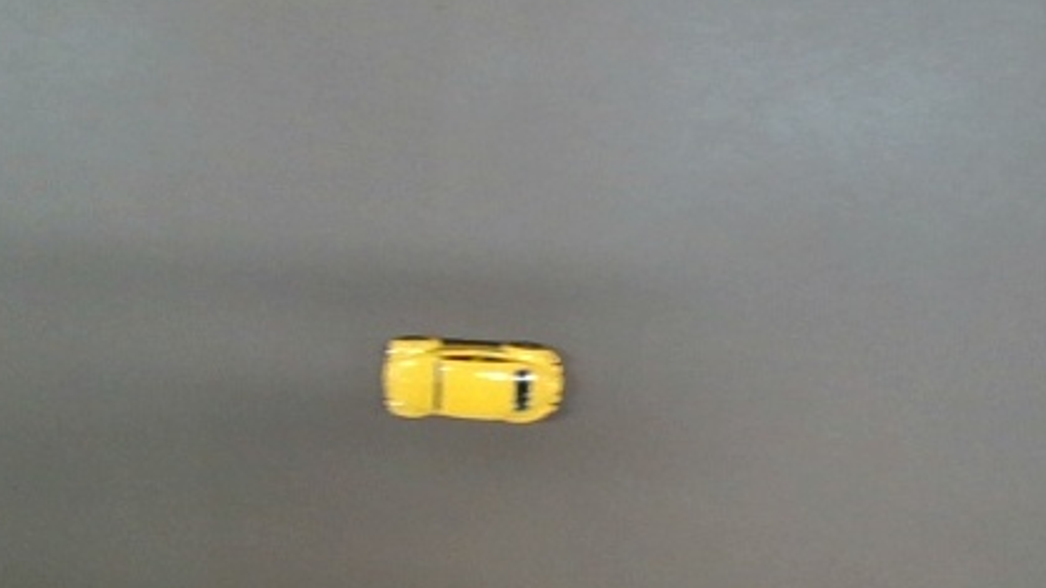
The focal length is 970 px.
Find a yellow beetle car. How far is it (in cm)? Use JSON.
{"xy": [476, 384], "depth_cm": 56.8}
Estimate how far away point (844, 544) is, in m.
0.600
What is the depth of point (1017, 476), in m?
0.590
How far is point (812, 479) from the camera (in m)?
0.596
